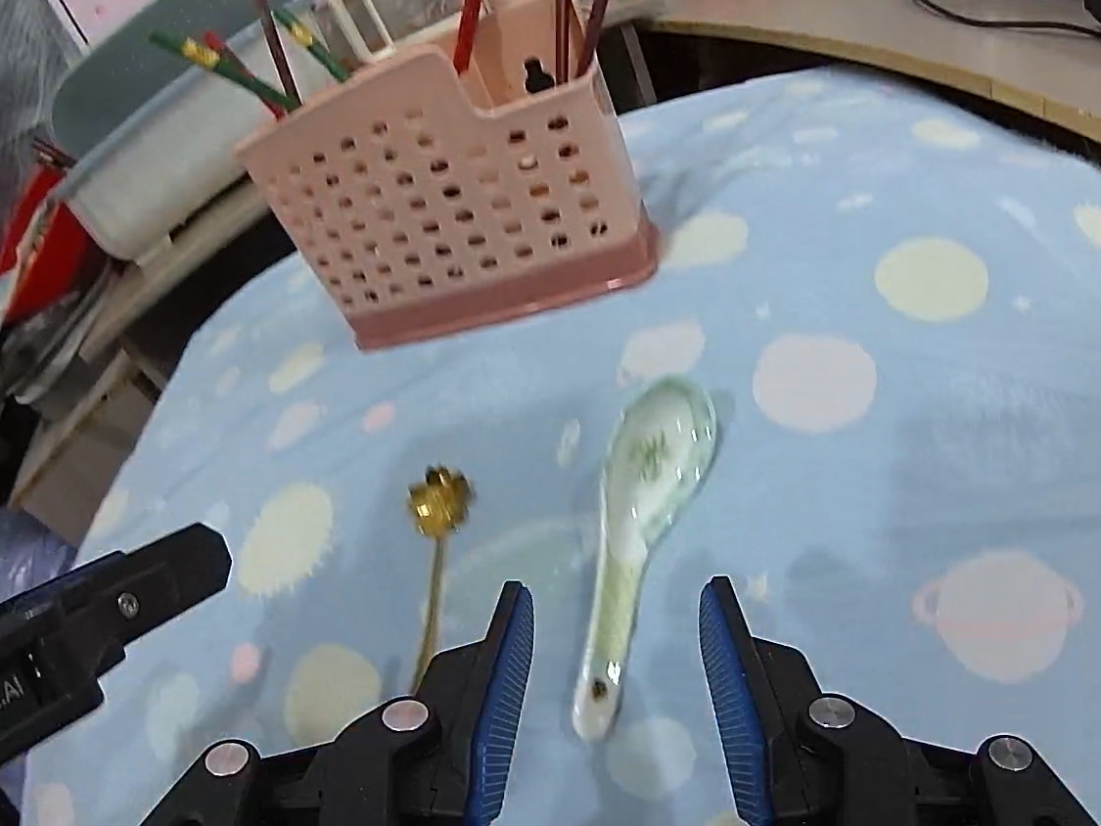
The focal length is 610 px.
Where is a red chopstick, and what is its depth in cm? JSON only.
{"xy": [467, 46], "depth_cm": 24.1}
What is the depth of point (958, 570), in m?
0.155
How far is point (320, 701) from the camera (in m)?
0.193
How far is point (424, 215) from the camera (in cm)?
26.4
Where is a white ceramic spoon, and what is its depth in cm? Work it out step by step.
Location: (663, 443)
Edge pixels: (582, 659), (687, 381)
Apparent span = √((687 − 582)² + (659 − 381)²) = 297 px
True span ≈ 9.6 cm
Distance = focal length × true span / apparent span = 610 × 9.6 / 297 = 19.7 cm
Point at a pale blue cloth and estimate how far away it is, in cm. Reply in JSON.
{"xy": [1016, 487], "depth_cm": 16.4}
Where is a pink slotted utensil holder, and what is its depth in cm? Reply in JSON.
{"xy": [440, 201], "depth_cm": 25.7}
